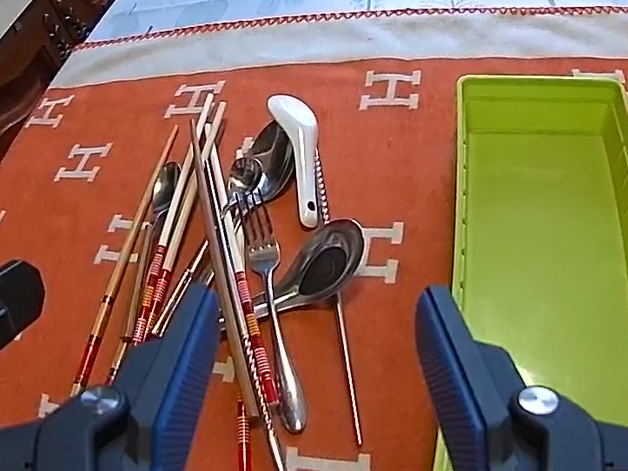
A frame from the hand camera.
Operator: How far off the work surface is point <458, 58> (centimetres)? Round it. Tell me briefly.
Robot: Its height is 0 centimeters.
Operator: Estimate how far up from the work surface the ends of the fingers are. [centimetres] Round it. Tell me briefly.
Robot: I'd estimate 17 centimeters.
